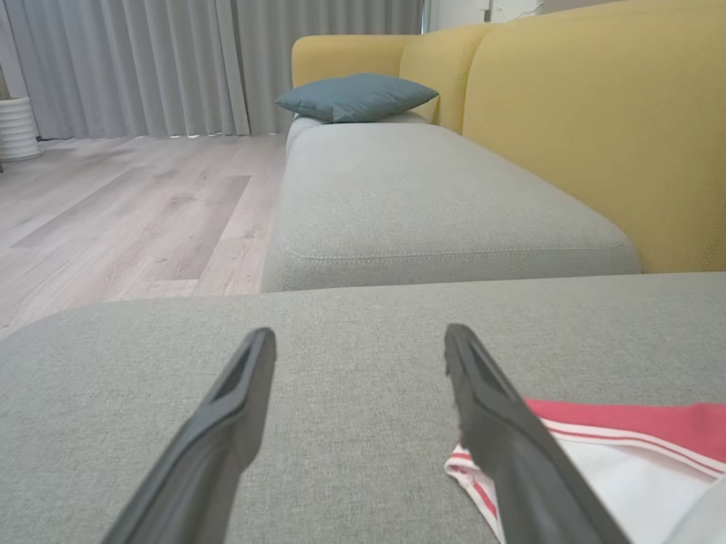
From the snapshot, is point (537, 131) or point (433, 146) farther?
point (433, 146)

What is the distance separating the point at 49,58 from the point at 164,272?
3.035 m

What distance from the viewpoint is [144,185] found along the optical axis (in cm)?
218.2

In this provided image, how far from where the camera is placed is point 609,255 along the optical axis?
2.080ft

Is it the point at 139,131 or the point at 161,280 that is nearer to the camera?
the point at 161,280

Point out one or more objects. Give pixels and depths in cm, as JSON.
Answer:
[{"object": "blue pillow", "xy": [353, 97], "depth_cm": 161.4}, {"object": "yellow backrest", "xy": [674, 125], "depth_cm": 63.7}]

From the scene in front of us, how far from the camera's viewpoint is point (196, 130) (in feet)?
11.577

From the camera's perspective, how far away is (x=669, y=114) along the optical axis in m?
0.648

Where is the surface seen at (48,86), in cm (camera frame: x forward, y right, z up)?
(328.2, -240.4, 142.0)

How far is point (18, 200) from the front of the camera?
197.3 centimetres

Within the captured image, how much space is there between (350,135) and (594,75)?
0.652m

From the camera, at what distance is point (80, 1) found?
3085 millimetres

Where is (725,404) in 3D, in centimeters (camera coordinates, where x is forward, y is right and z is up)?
(23.8, 20.8, -7.6)

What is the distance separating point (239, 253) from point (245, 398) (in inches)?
55.04

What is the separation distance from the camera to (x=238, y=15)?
325.2 centimetres

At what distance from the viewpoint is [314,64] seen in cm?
264.5

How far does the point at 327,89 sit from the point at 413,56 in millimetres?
819

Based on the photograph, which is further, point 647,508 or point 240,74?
point 240,74
